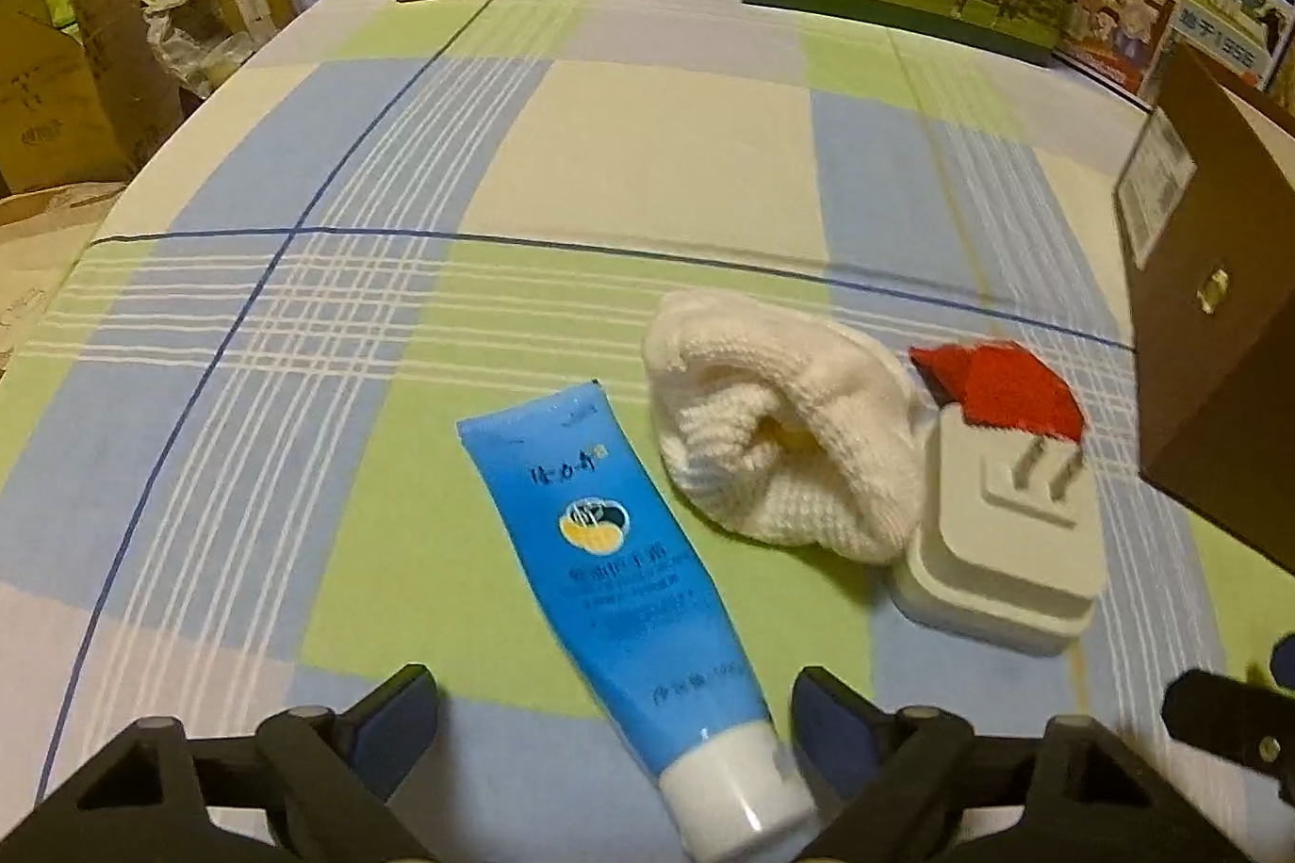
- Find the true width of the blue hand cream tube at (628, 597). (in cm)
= 3.9
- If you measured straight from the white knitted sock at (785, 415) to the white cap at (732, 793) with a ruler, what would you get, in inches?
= 3.4
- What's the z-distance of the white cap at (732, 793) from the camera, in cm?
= 13.8
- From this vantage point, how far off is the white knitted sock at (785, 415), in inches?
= 6.4
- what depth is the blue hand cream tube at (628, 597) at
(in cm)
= 16.8
